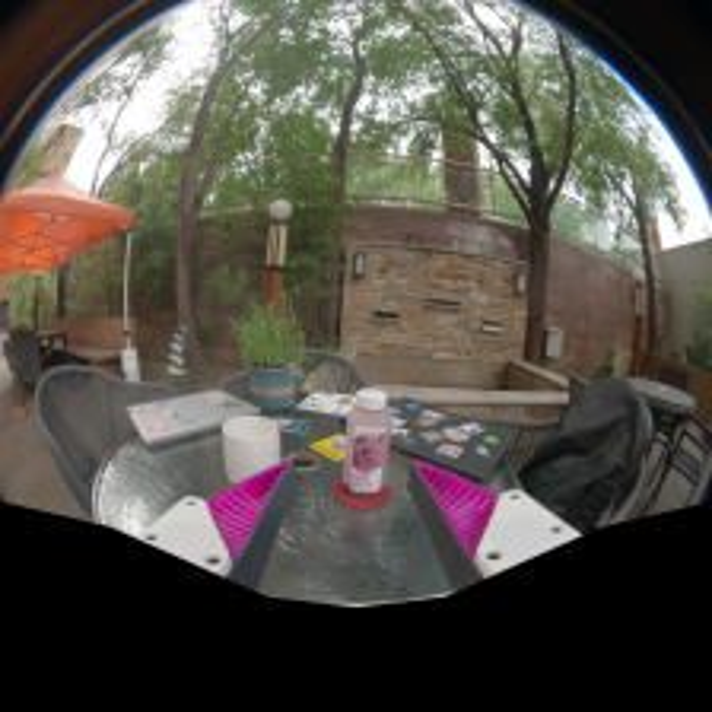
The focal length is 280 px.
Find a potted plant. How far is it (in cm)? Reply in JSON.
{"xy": [271, 344], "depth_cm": 71.3}
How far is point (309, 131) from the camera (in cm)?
254.4
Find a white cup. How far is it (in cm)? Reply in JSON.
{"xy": [249, 443], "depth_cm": 36.4}
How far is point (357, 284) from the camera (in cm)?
326.8
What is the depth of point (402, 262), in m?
3.212
